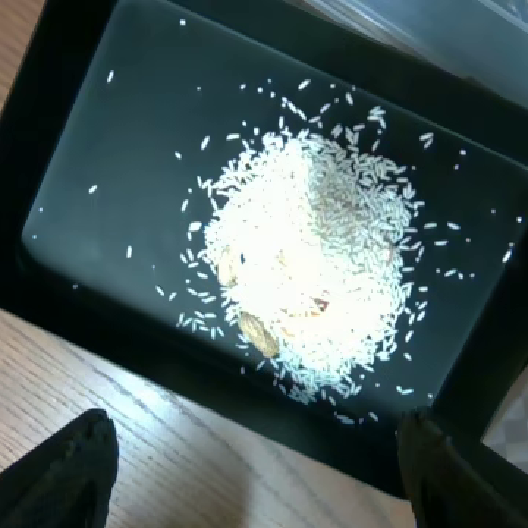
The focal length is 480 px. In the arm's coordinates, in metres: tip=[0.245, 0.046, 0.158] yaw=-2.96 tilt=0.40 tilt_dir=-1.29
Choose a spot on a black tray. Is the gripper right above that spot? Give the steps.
Black tray: pixel (511, 178)
Spot straight below the gripper: (263, 308)
Offset right in the picture ≈ 0.129 m
Offset up in the picture ≈ 0.071 m
Picture right, in the arm's axes = (cos(yaw), sin(yaw)) = (cos(-2.96), sin(-2.96)) = (-0.984, -0.181)
Picture up, in the arm's axes = (-sin(yaw), cos(yaw)) = (0.181, -0.984)
Move = offset right × picture right + offset up × picture up = 0.129 × (-0.984, -0.181) + 0.071 × (0.181, -0.984) = (-0.114, -0.093) m
Target = tip + move = (0.245, 0.046) + (-0.114, -0.093) = (0.131, -0.047) m
Length of the move = √((-0.114)² + (-0.093)²) = 0.147 m
Lined up (within 0.02 m)? 0.147 ≥ 0.02, so no
